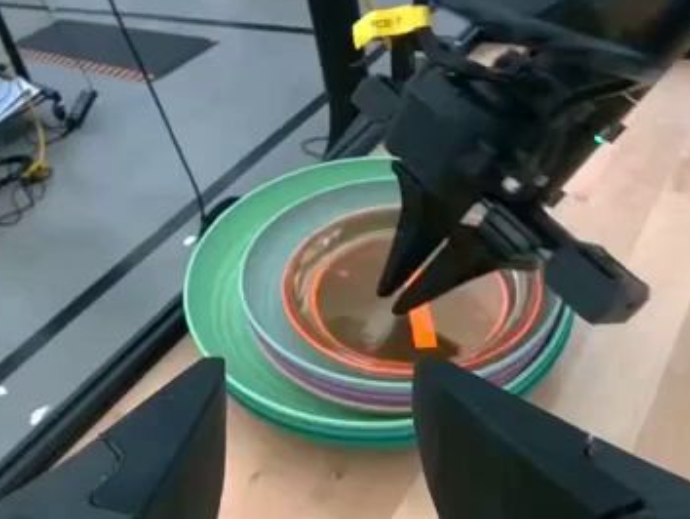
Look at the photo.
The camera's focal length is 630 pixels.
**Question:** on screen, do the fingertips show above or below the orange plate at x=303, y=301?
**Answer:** Below.

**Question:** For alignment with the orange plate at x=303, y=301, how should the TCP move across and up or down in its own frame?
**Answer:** 19 millimetres right, 94 millimetres down.

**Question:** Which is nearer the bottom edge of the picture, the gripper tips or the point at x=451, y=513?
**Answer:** The point at x=451, y=513.

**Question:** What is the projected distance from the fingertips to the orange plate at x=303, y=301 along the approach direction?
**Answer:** 282 millimetres forward.

